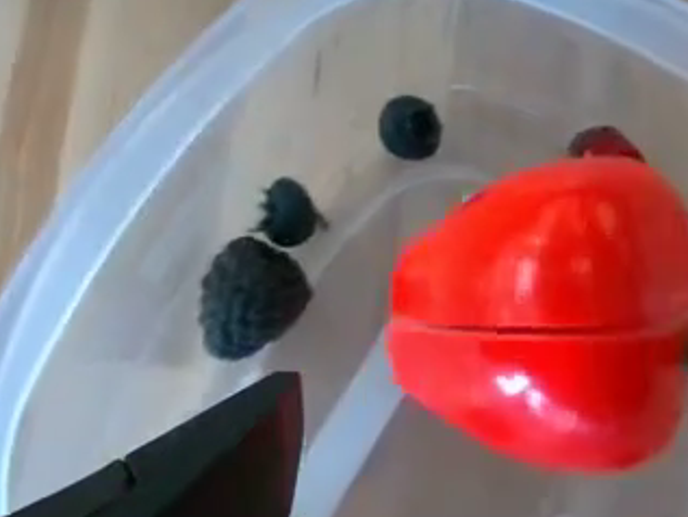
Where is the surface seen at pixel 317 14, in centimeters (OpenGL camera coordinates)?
(-0.6, 6.4, -19.0)

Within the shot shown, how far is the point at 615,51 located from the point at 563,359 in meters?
0.106

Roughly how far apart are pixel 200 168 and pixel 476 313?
0.102 meters

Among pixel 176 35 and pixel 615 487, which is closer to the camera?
pixel 615 487

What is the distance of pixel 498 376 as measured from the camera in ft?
0.346

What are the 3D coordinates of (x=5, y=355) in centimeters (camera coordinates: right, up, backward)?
(-8.2, -2.4, -18.5)

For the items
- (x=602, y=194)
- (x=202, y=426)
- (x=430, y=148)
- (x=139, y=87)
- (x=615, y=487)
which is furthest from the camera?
(x=139, y=87)

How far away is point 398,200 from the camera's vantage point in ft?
0.576

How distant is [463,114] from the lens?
0.582 feet

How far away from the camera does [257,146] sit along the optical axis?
185 mm

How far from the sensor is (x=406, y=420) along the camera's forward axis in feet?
0.535

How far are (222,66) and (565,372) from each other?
0.130 metres

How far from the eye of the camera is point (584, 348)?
100mm

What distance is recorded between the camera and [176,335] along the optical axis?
0.178 meters

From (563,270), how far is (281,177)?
95mm

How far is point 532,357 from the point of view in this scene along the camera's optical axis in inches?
4.03

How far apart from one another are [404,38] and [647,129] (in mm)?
67

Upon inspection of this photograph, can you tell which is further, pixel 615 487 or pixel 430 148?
pixel 430 148

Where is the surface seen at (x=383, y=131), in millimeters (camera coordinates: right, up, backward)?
(10, 31, -173)

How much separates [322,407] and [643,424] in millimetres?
83

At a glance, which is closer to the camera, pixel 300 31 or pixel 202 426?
pixel 202 426

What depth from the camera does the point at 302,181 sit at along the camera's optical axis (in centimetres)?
18.1

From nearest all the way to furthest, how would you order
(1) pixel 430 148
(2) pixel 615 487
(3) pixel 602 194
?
(3) pixel 602 194 < (2) pixel 615 487 < (1) pixel 430 148
